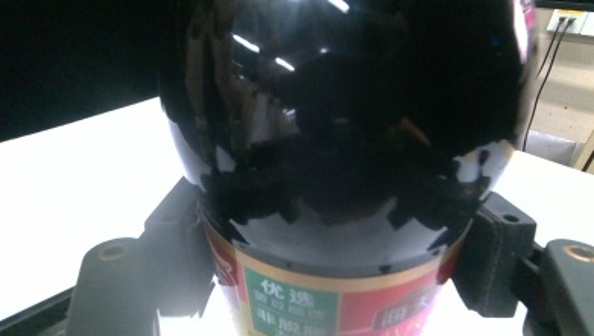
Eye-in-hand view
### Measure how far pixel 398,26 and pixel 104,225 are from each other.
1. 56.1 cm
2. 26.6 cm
2

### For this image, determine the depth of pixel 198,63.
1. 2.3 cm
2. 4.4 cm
2

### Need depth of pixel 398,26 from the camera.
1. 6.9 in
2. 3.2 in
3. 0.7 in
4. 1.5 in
4

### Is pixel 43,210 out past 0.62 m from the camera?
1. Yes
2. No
2

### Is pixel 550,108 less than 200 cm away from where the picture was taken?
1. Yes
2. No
1

